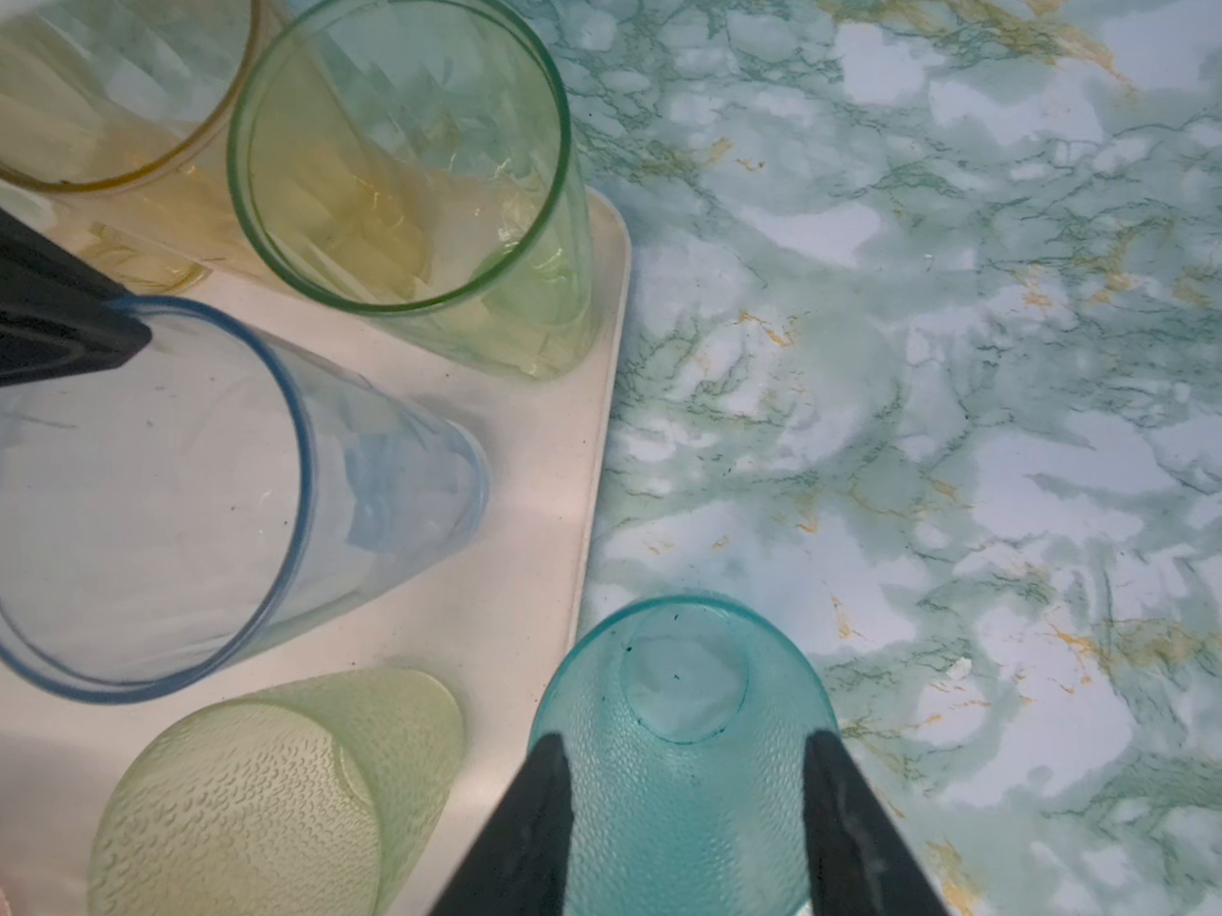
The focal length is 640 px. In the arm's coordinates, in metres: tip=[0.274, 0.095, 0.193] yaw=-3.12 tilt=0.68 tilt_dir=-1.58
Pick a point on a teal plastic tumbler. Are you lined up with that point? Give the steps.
Teal plastic tumbler: pixel (687, 901)
Spot straight below the gripper: (657, 631)
Gap right in the picture ≈ 0.006 m
Gap up in the picture ≈ -0.047 m
Picture right, in the arm's axes = (cos(yaw), sin(yaw)) = (cos(-3.12), sin(-3.12)) = (-1.000, -0.022)
Picture up, in the arm's axes = (-sin(yaw), cos(yaw)) = (0.022, -1.000)
Move = gap right × picture right + gap up × picture up = 0.006 × (-1.000, -0.022) + (-0.047) × (0.022, -1.000) = (-0.007, 0.047) m
New position = tip + move = (0.274, 0.095) + (-0.007, 0.047) = (0.267, 0.142) m
Length of the move = √((-0.007)² + 0.047²) = 0.048 m
Lined up (within 0.02 m)? 0.048 ≥ 0.02, so no
